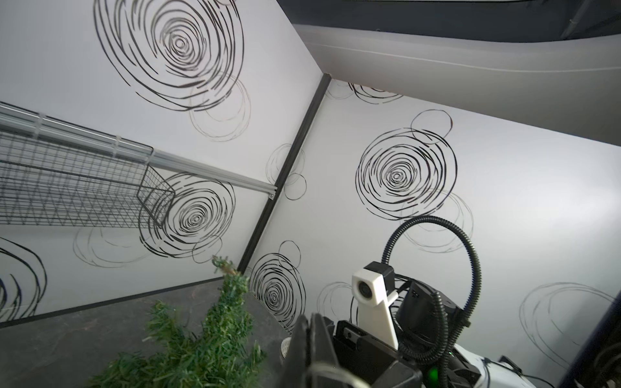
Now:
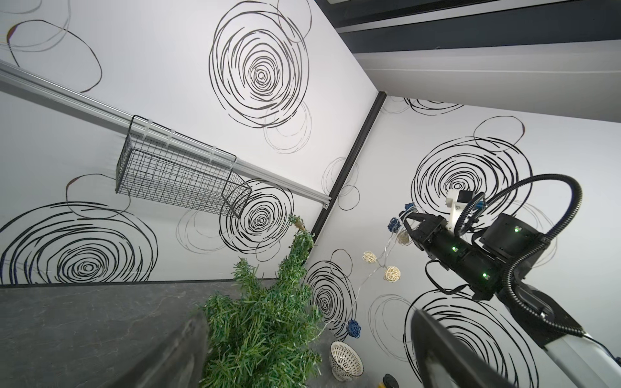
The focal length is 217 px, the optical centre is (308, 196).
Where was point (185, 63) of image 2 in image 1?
[50, 14]
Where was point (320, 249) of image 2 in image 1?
[268, 241]
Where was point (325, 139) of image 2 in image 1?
[268, 125]
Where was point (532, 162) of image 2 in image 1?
[458, 155]
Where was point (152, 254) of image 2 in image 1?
[36, 281]
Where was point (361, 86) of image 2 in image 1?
[304, 65]
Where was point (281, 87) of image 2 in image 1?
[209, 61]
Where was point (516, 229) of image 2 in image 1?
moved
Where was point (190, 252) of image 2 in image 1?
[99, 269]
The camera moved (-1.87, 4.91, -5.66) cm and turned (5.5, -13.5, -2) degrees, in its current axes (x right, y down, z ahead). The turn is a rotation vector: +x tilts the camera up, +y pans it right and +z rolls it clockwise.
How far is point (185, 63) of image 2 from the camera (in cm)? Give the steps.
In image 1: (50, 14)
Lens distortion: small, but non-square pixels can throw off triangulation
Depth by eye ≈ 54.2 cm
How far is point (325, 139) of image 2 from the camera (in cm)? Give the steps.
In image 1: (268, 125)
Lens distortion: small
Without the rotation = (268, 125) rotated by (-5.5, 13.5, 2) degrees = (322, 148)
Parallax in y = 148 - 139 = 9 px, too small to triangulate
Depth by eye ≈ 91.5 cm
